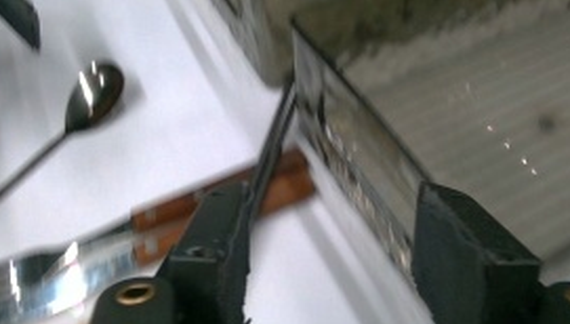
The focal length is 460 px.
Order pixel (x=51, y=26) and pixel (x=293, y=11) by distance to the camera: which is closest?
pixel (x=293, y=11)
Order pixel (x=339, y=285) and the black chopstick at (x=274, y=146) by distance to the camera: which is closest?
pixel (x=339, y=285)
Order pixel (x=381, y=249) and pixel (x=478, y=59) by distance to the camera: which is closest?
pixel (x=381, y=249)
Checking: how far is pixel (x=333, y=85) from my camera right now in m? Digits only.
0.201
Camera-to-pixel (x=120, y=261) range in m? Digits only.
0.225
